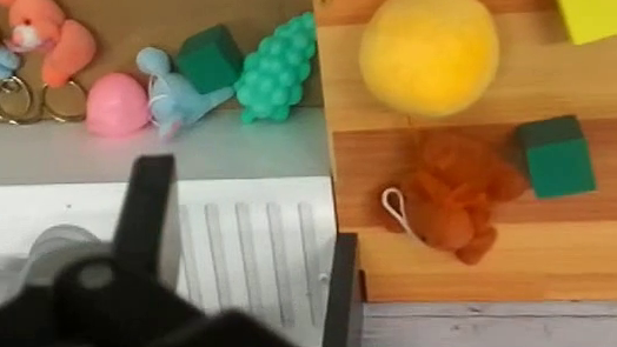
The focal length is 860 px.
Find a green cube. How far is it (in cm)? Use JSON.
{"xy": [556, 155], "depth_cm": 42.7}
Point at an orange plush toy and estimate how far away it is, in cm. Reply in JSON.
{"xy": [457, 193], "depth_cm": 43.4}
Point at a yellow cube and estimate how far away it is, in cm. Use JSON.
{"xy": [592, 2], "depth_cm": 39.4}
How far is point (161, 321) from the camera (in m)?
0.10
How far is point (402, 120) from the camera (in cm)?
46.2
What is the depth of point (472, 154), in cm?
43.8
